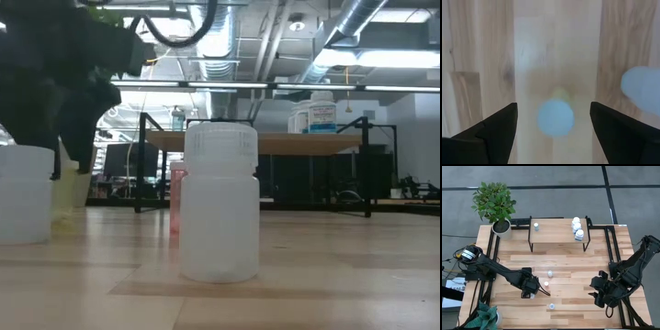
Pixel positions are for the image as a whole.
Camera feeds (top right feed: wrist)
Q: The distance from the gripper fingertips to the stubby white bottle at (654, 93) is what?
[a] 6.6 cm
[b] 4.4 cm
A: [a] 6.6 cm
